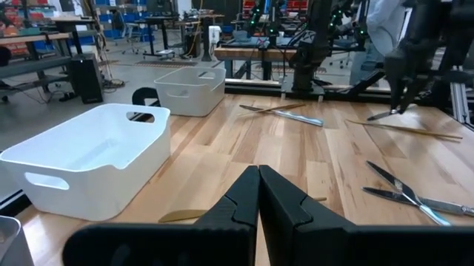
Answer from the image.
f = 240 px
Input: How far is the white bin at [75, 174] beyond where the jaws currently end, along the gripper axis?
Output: 12.7 cm from the fingertips.
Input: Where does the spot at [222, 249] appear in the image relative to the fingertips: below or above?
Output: The spot at [222, 249] appears below the fingertips in the image.
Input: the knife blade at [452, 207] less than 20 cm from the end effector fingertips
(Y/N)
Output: N
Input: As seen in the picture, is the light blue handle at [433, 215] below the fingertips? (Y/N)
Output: Y.
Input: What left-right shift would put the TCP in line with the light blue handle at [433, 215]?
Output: My estimate is 23.3 cm to the right.
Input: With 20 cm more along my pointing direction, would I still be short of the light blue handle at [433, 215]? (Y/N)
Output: N
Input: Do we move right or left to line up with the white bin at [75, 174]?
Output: Left, no doubt.
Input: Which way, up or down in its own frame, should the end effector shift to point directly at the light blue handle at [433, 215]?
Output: Go down.
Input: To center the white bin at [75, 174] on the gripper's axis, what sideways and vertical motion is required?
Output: The gripper should go 18.5 cm to the left and 7.0 cm down.
